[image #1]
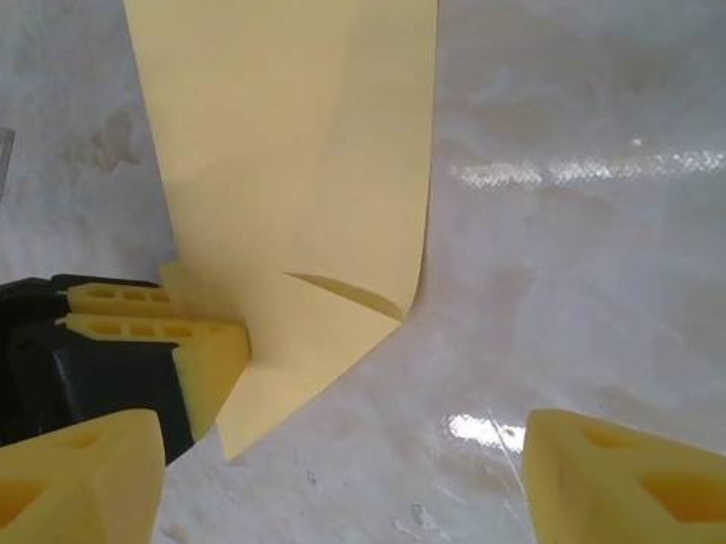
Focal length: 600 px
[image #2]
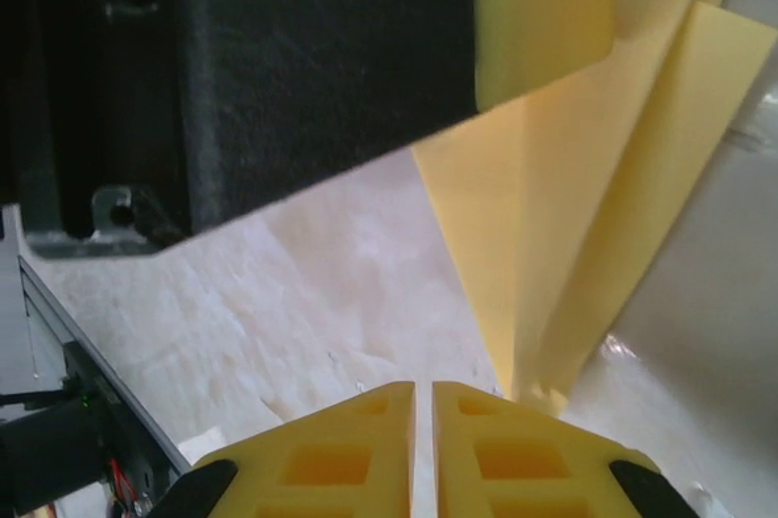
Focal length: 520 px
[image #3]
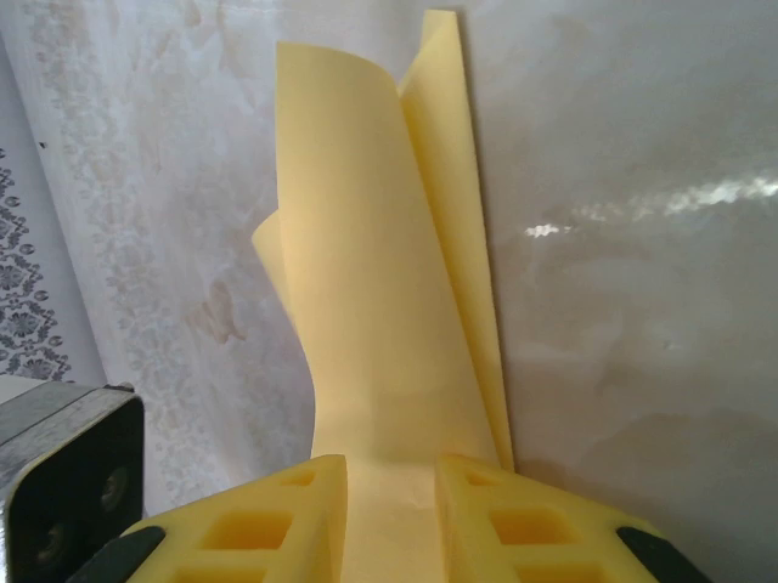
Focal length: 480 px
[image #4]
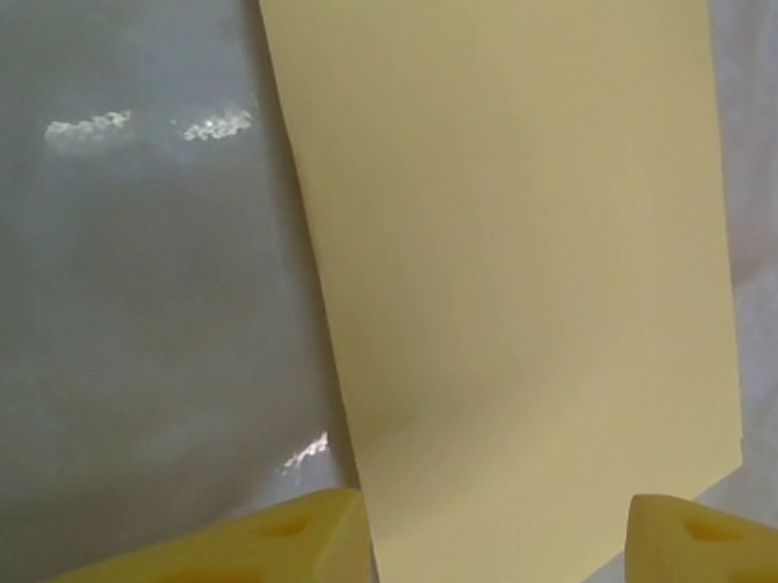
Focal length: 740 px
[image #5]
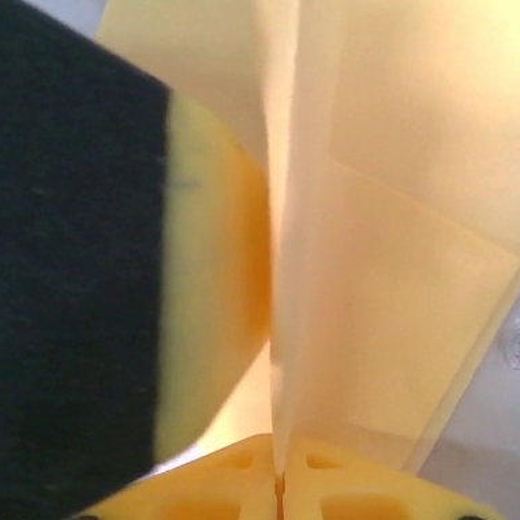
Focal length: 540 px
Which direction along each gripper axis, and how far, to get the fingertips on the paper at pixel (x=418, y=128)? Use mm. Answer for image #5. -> 21 right, 54 up, 16 forward
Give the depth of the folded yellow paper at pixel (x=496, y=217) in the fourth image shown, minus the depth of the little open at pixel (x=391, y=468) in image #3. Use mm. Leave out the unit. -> 22
